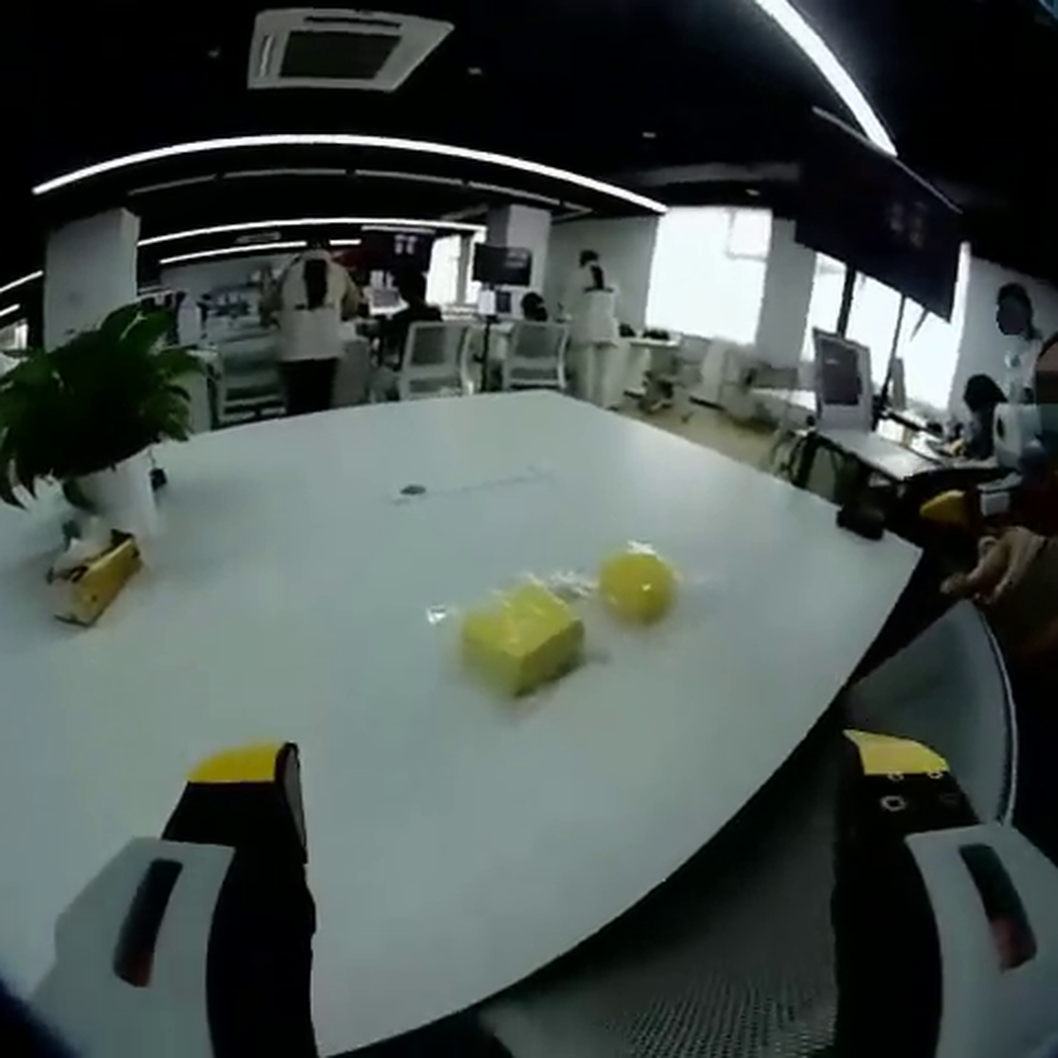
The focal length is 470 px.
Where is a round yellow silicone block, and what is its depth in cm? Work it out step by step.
Location: (635, 578)
Edge pixels: (600, 587), (675, 587)
Span in pixels = 675 − 600 = 75 px
True span ≈ 7.9 cm
Distance from the camera = focal length × true span / span in pixels = 470 × 7.9 / 75 = 49.5 cm
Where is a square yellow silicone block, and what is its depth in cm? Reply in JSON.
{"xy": [523, 640], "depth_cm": 36.1}
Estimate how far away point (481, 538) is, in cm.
57.3
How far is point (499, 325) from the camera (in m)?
3.557
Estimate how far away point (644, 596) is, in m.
0.455
